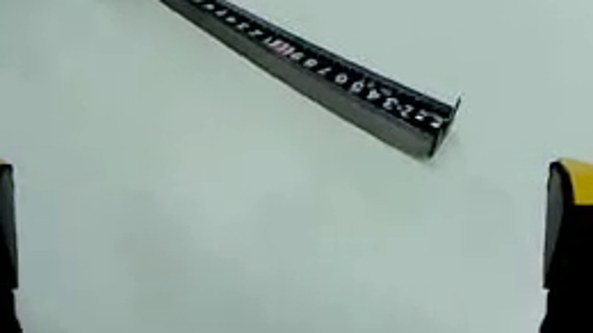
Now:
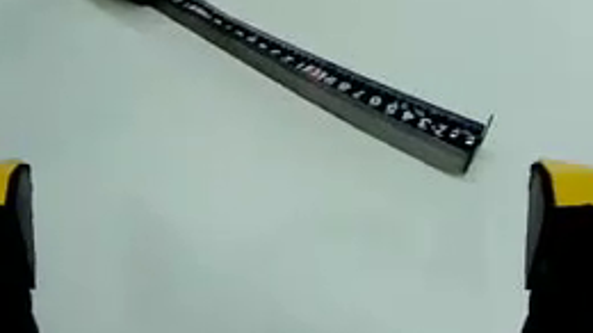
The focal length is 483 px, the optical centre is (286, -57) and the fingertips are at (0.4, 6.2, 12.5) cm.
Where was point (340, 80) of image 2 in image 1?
[307, 56]
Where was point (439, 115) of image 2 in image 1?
[405, 95]
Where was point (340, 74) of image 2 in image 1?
[308, 49]
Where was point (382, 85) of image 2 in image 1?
[348, 62]
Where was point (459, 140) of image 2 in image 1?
[425, 122]
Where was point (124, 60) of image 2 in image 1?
[99, 37]
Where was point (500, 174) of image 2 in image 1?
[469, 159]
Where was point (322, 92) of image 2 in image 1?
[290, 68]
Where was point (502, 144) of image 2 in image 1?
[468, 129]
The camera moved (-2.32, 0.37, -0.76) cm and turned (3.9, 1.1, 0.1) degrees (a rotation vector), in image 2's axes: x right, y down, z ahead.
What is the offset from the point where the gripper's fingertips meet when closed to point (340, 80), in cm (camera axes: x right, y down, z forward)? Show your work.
Same point in image 1: (307, 56)
Lens distortion: small
Without the rotation = (307, 56) rotated by (-3.9, -1.1, -0.1) degrees = (298, 91)
Disparity in x = 298 - 340 = -42 px
Pixels from centre = 298 - 286 = 12 px
Depth = (focal length * move right - pixels from centre * move ahead) / disparity = (483 * (-2.32) - 12 * (-0.76)) / (-42) = (-1120.56 - (-9.12)) / (-42) = -1111.44 / (-42) = 26.5 cm
Right of the camera: about 3.1 cm
Down from the camera: about 7.8 cm
Offset = (right, down, depth) - fingertips = (3.1, 7.8, 26.5) - (0.4, 6.2, 12.5) = (2.7, 1.6, 14.0) cm
Would closing now pinch that exact spot? no
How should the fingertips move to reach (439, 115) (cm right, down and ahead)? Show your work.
Same point in image 1: (405, 95)
Lens distortion: too large to triangulate
Depth: about 22.9 cm
Right of the camera: about 7.8 cm
Down from the camera: about 8.9 cm
Offset = (right, down, depth) - fingertips = (7.8, 8.9, 22.9) - (0.4, 6.2, 12.5) = (7.4, 2.7, 10.4) cm
Would closing now pinch that exact spot? no
